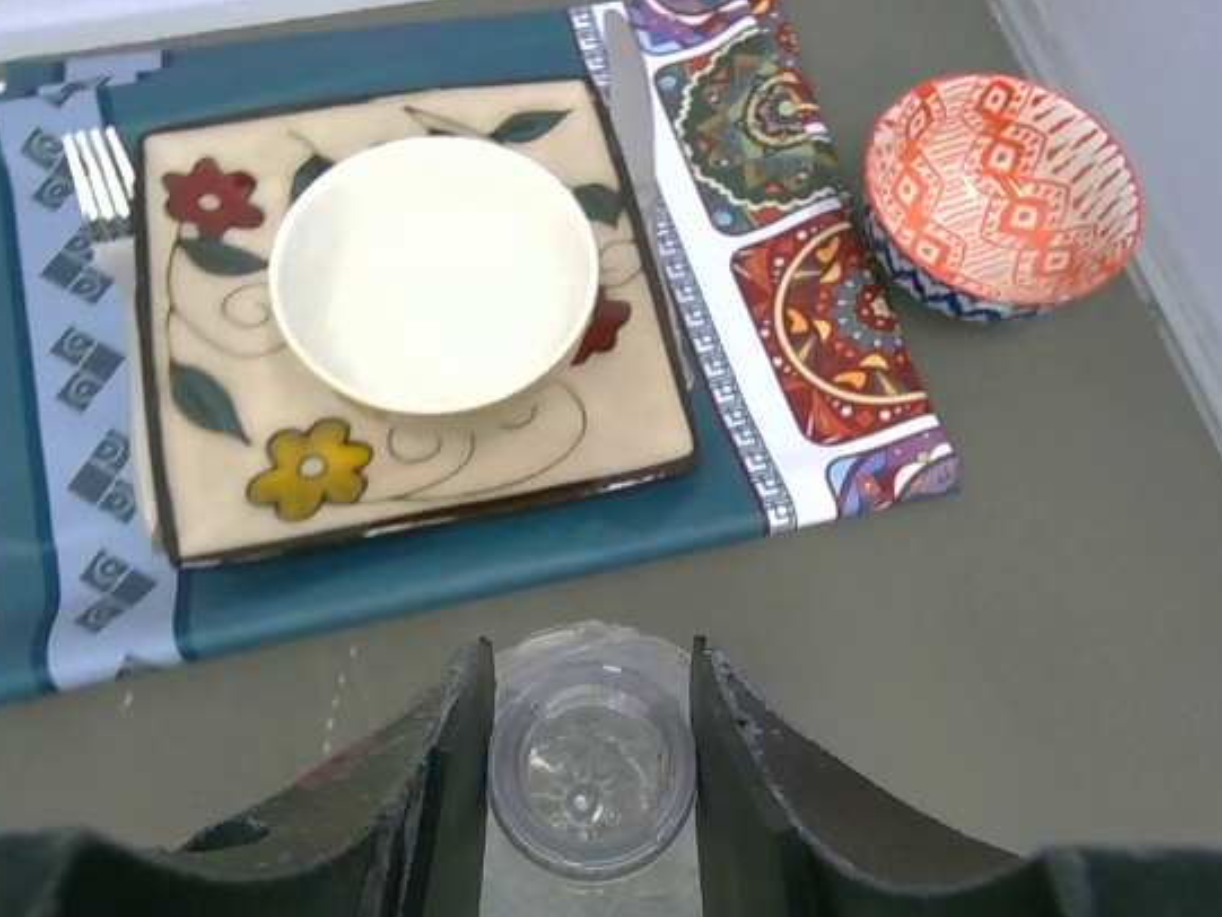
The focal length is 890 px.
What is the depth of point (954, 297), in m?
0.36
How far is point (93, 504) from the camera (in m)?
0.35
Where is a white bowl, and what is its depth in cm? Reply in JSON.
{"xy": [432, 267], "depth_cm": 34.4}
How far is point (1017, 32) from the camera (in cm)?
50.0
